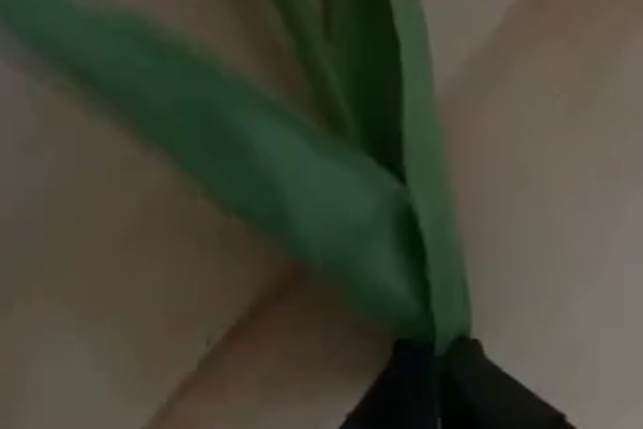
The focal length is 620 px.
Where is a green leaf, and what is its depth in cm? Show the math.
Pixel: (276, 171)
Endpoints: (179, 164), (240, 81)
Apparent size = sqrt((240 - 179)**2 + (164 - 81)**2) = 103 px
Real size ~ 1.5 cm
Distance = focal length * real size / apparent size = 620 * 1.5 / 103 = 9.0 cm
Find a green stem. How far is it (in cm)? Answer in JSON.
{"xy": [293, 0], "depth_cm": 8.7}
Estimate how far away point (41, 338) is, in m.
0.089
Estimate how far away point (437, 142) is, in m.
0.100
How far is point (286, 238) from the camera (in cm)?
9.4
